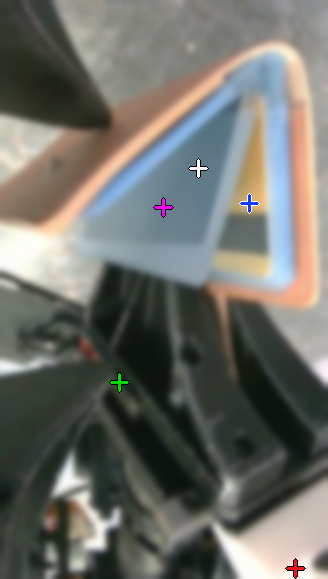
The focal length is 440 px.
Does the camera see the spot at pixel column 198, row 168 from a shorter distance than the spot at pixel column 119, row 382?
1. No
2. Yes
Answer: 2
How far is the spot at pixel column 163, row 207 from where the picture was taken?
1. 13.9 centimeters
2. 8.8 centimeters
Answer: 1
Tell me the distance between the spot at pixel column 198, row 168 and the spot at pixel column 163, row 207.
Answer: 1.8 centimeters
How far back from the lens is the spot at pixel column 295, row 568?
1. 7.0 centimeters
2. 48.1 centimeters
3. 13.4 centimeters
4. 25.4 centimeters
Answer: 3
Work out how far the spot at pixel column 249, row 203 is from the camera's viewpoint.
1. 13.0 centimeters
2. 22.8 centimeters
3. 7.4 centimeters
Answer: 1
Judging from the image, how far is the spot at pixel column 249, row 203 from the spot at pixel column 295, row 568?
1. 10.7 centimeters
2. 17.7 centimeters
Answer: 1
